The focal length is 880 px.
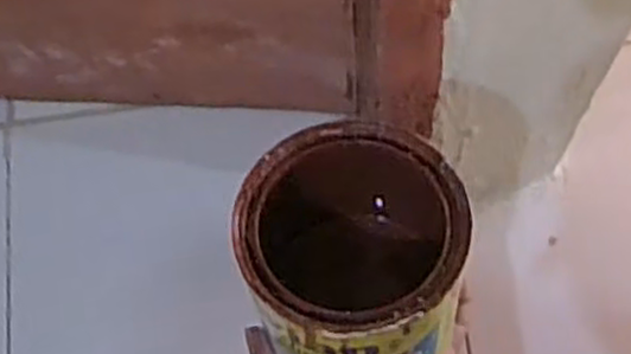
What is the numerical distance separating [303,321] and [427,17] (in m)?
0.24

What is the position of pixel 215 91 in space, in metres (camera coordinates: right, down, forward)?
(-0.090, -0.076, 0.791)

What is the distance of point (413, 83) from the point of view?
0.61 meters

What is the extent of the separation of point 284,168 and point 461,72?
237mm

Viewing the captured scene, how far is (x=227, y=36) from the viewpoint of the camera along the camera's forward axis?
2.290 feet

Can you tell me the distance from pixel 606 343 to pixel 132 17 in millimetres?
472

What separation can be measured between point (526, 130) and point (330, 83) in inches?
6.65

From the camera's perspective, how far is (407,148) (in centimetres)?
40.1

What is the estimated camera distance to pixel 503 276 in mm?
761

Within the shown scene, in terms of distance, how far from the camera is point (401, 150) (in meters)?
0.40

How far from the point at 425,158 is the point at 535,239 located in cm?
40.5

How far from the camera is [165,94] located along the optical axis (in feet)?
2.64

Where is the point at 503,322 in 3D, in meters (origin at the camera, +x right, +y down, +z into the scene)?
(0.162, 0.126, 0.748)

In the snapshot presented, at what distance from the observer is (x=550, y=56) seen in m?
0.60

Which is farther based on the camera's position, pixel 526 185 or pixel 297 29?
pixel 526 185

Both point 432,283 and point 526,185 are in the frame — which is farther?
point 526,185

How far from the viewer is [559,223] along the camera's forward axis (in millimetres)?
778

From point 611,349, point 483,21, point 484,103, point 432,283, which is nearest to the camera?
point 432,283

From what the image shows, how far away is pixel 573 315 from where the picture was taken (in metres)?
0.74

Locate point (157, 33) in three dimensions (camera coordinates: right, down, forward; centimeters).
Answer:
(-12.5, -11.3, 70.3)

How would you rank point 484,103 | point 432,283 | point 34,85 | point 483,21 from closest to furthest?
1. point 432,283
2. point 483,21
3. point 484,103
4. point 34,85

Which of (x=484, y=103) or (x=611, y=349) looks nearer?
(x=484, y=103)

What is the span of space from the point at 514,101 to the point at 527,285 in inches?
7.48
